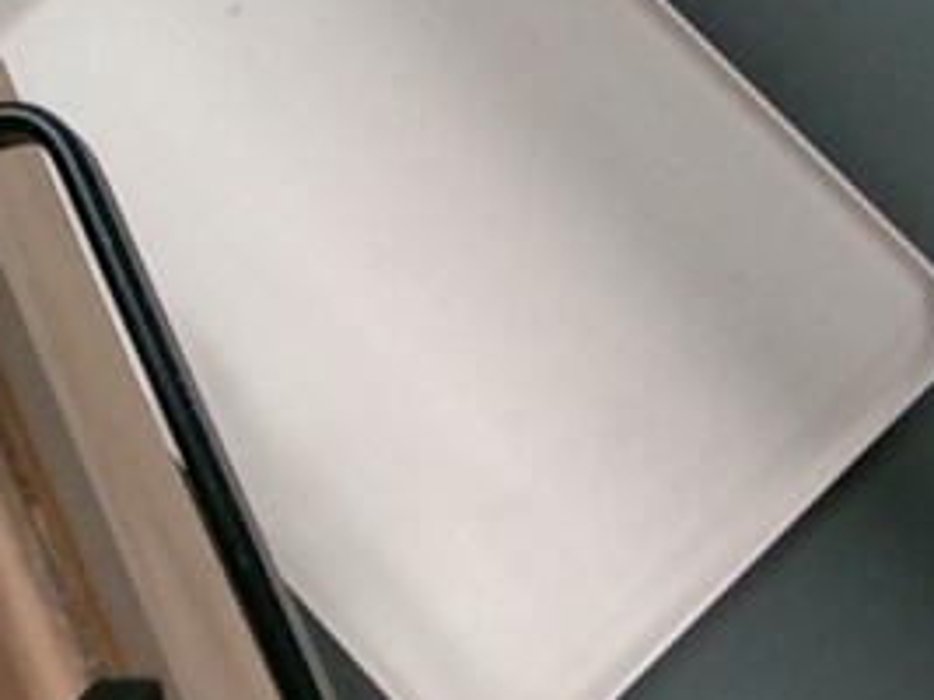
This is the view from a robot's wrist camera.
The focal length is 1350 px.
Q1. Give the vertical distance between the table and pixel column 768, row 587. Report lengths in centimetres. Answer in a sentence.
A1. Measured up from the table, pixel column 768, row 587 is at 0.0 cm.

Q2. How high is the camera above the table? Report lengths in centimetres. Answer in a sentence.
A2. The lens's height over the table is 54.6 cm.

